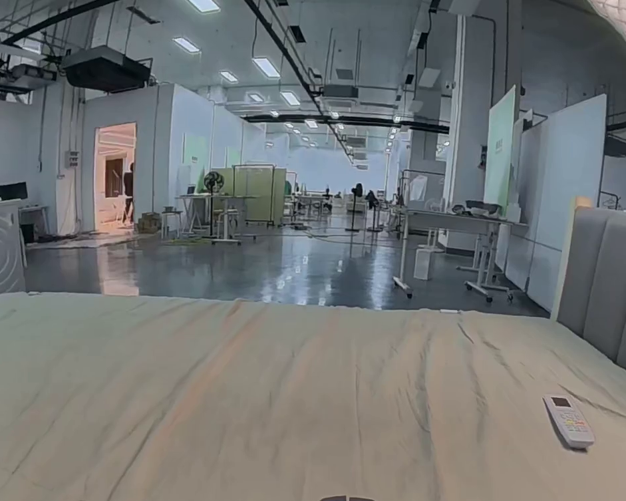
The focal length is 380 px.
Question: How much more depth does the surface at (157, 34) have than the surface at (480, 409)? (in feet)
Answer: 19.5

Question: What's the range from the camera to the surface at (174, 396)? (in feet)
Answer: 1.7

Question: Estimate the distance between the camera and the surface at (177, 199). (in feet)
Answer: 22.7

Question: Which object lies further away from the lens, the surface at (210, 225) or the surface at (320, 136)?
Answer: surface at (320, 136)

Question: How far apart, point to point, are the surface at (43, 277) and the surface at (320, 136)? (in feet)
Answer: 17.6

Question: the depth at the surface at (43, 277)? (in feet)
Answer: 12.6

